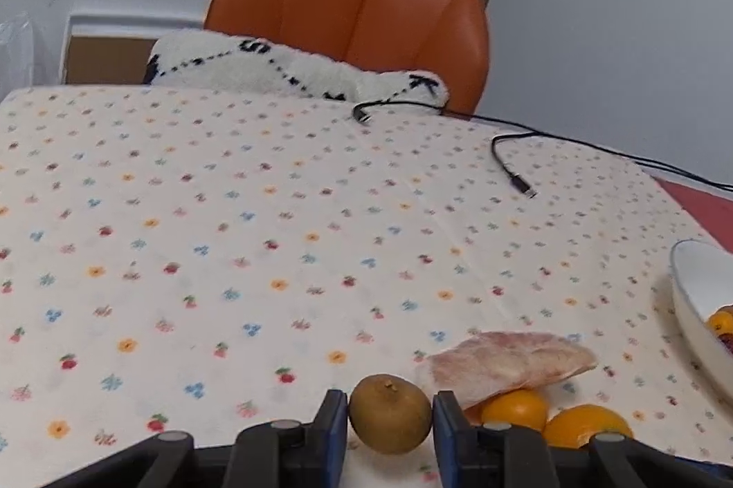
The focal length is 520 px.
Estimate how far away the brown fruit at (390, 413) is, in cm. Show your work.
Actual size ≈ 2.4 cm
Edges: (390, 375), (390, 454)
Size in the image = 454 - 375 = 79 px
Distance = focal length * actual size / size in the image = 520 * 2.4 / 79 = 15.8 cm
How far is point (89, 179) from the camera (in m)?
0.26
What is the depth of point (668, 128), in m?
1.05
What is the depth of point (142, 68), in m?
1.29
